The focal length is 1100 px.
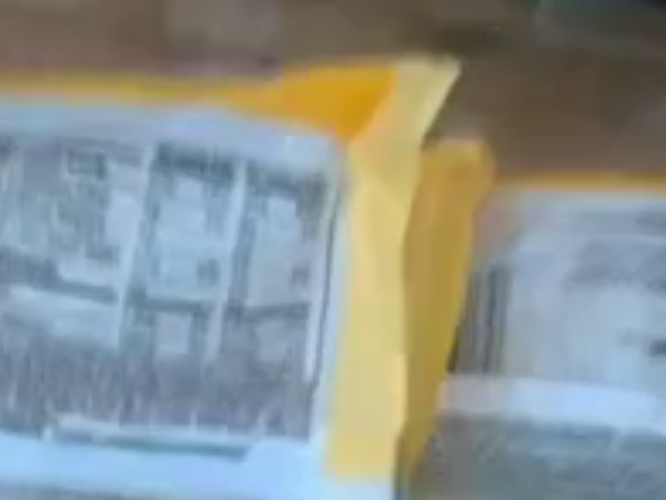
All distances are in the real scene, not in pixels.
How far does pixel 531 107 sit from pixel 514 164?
0.016 m

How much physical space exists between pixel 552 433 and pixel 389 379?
0.131ft

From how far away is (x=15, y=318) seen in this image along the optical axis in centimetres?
17.4

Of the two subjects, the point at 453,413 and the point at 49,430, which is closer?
the point at 49,430

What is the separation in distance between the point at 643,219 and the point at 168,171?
3.44 inches

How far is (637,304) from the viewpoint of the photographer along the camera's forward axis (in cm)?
20.5

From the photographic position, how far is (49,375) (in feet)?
0.559

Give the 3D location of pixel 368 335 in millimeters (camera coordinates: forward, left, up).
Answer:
(182, -5, -14)

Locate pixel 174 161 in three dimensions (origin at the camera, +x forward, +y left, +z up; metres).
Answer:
(0.185, 0.027, 0.014)

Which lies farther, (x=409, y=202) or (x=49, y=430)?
(x=409, y=202)

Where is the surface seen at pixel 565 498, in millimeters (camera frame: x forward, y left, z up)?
(199, -42, -45)

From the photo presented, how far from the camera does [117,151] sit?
185mm

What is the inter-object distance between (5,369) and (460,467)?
3.35 inches

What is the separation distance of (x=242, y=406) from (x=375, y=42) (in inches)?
5.51

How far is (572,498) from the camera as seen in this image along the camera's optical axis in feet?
0.652

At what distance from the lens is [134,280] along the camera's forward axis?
178 millimetres

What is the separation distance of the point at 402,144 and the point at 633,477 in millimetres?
72

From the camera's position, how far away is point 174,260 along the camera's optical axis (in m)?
0.180

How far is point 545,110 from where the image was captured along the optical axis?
0.962 ft

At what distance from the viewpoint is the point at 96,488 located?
16.4 centimetres
